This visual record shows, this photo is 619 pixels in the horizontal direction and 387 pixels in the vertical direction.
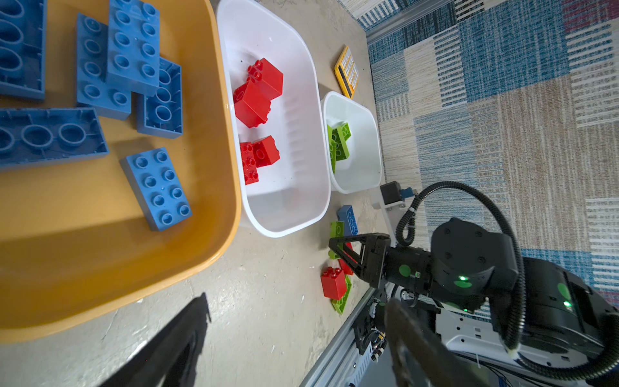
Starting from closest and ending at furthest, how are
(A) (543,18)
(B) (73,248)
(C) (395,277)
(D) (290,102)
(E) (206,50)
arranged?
(B) (73,248) → (E) (206,50) → (C) (395,277) → (D) (290,102) → (A) (543,18)

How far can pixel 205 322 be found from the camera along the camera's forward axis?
0.314ft

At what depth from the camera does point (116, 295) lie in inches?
5.15

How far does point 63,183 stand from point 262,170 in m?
0.195

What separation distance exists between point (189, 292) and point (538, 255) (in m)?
0.840

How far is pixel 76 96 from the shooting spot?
167mm

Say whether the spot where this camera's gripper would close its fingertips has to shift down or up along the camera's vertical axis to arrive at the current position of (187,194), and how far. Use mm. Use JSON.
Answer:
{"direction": "up", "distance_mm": 44}

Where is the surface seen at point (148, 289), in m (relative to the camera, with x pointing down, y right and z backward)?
(0.062, -0.096, -0.139)

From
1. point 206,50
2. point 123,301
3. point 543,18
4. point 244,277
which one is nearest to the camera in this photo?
point 123,301

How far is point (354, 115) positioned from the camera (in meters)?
0.487

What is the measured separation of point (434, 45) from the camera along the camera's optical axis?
667mm

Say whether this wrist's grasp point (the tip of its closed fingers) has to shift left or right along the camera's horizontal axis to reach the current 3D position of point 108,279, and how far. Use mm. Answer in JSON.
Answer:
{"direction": "left", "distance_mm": 134}

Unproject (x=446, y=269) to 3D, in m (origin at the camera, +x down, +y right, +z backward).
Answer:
(0.079, 0.152, -0.221)

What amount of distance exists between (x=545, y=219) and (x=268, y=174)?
737 mm

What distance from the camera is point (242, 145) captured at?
0.861 ft

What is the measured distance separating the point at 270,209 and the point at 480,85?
70.1cm

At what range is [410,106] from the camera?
28.64 inches

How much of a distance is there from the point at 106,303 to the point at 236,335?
17.2 cm

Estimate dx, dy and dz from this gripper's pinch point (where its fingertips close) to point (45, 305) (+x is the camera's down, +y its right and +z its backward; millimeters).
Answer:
(12, -140, -27)

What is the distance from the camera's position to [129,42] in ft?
0.520

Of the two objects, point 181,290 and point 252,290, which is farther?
point 252,290

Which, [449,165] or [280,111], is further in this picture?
[449,165]

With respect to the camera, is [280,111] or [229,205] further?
[280,111]

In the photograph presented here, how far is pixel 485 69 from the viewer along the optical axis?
60.1 cm

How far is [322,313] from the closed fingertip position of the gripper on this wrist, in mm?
344

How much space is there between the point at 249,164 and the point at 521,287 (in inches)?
12.40

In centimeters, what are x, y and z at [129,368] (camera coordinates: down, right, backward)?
(4.8, -4.7, -6.1)
